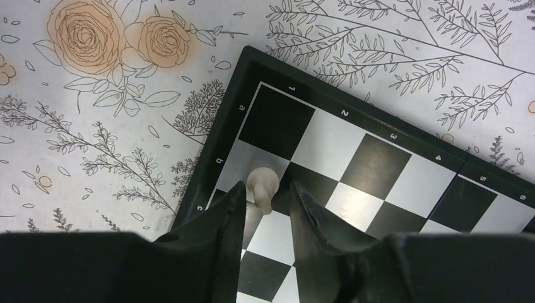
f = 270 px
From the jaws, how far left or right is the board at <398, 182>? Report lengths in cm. Right: 7.6 cm.
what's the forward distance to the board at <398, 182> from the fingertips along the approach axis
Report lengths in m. ~0.008 m.
